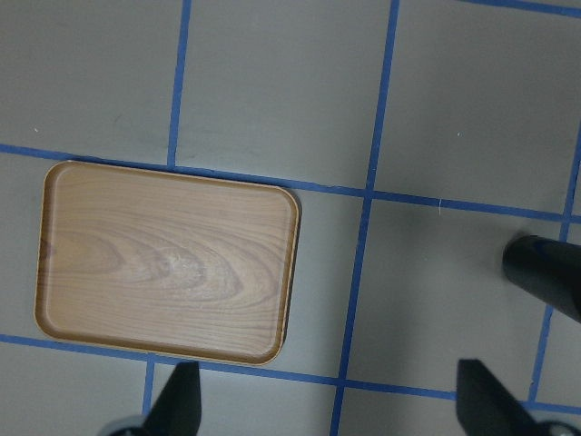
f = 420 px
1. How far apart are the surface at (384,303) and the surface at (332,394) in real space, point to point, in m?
About 0.134 m
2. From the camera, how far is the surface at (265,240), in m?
About 0.516 m
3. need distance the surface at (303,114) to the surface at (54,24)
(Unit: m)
About 0.317 m
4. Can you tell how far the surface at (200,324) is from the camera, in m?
About 0.526 m
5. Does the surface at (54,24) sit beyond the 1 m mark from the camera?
No
